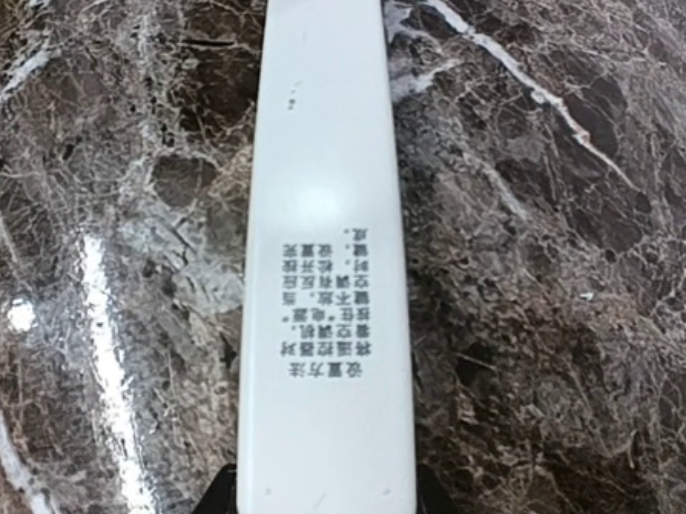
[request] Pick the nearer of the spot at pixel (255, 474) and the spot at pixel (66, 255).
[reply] spot at pixel (255, 474)
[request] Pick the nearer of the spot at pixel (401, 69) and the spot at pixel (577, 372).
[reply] spot at pixel (577, 372)
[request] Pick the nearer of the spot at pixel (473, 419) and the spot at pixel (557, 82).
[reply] spot at pixel (473, 419)
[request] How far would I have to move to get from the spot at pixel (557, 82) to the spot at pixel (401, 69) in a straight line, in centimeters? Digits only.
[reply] 4.8
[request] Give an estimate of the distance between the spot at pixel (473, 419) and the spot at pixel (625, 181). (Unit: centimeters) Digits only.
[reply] 7.7
